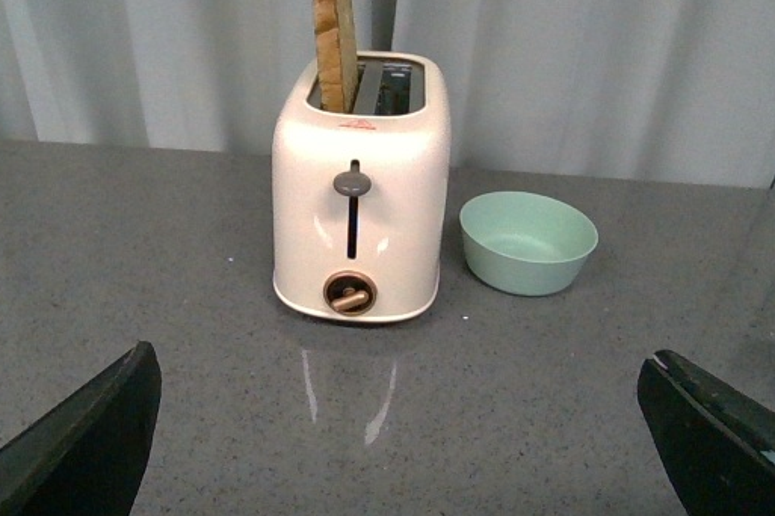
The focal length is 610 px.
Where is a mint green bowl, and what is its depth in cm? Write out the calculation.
Pixel: (527, 243)
Opposite edges: (464, 243), (595, 243)
Size in pixels = 595 - 464 = 131 px
True size ≈ 11.4 cm
Distance = focal length × true size / size in pixels = 610 × 11.4 / 131 = 53.1 cm
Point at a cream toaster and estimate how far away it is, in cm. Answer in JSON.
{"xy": [360, 178], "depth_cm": 38.4}
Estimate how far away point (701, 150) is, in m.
0.704
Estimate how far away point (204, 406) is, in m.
0.406
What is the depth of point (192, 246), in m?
0.578
